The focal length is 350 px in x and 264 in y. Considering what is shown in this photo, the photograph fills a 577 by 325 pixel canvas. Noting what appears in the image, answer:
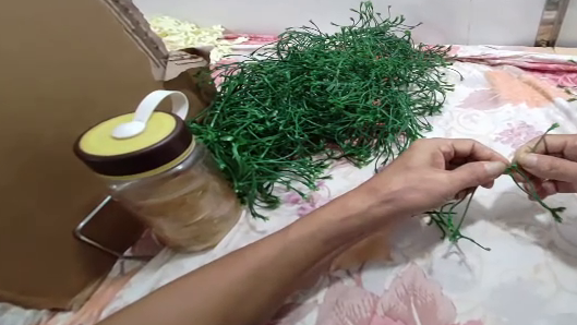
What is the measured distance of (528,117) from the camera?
0.410 metres

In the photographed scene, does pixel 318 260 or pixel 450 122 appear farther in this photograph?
pixel 450 122

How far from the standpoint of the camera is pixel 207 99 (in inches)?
20.09

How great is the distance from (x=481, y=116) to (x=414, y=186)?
0.252 m

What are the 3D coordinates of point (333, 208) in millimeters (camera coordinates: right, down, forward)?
(36, 47, 302)

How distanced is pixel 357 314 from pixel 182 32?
713mm

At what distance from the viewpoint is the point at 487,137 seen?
0.408 m

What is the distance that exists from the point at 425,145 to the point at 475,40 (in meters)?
0.463

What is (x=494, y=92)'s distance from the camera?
0.459 metres

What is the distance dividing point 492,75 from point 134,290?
536mm

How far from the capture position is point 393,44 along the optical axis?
0.518m

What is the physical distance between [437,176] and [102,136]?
243mm

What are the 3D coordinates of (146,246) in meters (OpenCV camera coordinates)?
(-0.127, 0.100, 0.461)

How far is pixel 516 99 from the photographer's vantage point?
0.438 meters

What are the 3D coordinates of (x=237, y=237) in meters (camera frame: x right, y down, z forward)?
(-0.041, 0.091, 0.423)

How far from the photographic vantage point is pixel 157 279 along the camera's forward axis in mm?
423

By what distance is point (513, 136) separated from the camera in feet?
1.310

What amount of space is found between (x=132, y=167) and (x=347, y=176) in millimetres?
212

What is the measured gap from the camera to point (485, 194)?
0.362 metres
